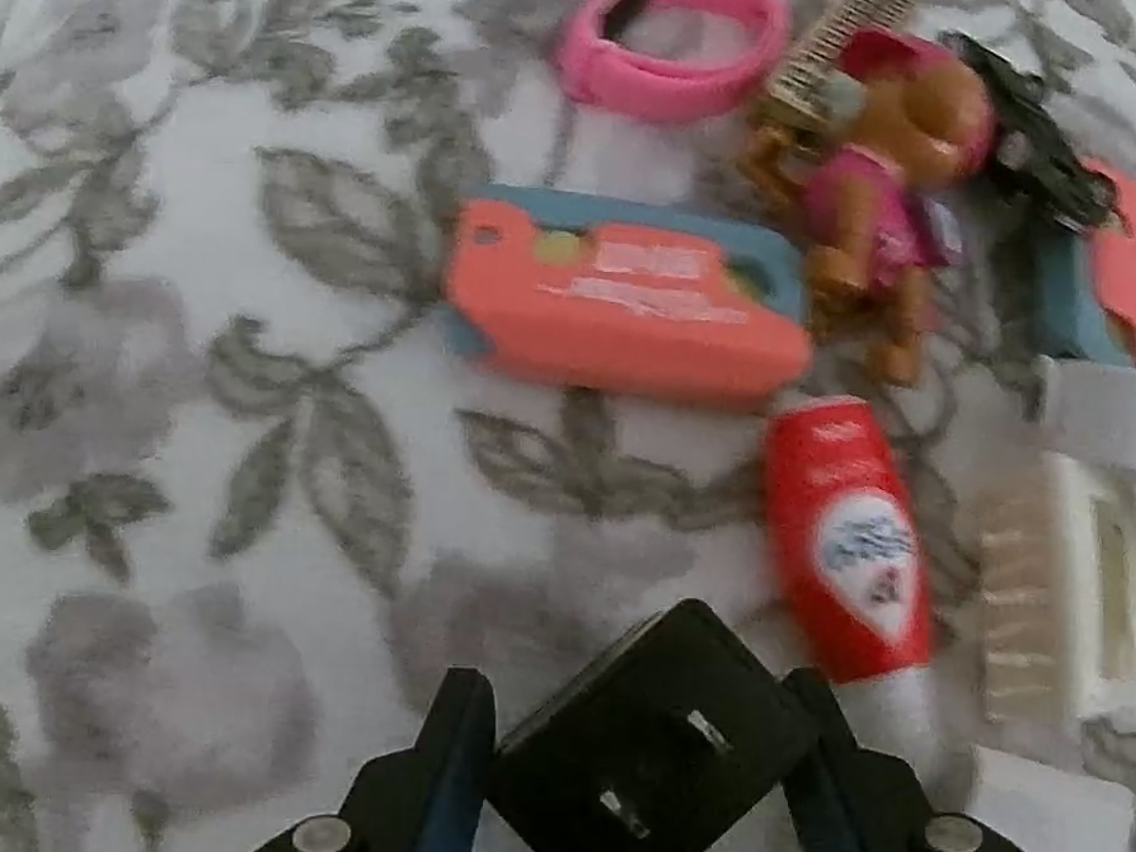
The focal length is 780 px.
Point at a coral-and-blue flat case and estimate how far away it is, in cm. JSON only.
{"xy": [619, 302], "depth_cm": 14.2}
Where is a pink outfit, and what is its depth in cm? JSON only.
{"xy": [873, 188], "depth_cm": 14.8}
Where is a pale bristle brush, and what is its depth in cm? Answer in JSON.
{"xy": [1017, 608], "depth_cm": 14.2}
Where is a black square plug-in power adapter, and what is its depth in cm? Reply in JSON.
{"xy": [657, 778], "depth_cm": 9.1}
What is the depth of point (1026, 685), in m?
0.136
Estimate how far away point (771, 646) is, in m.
0.149
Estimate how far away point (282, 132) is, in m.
0.168
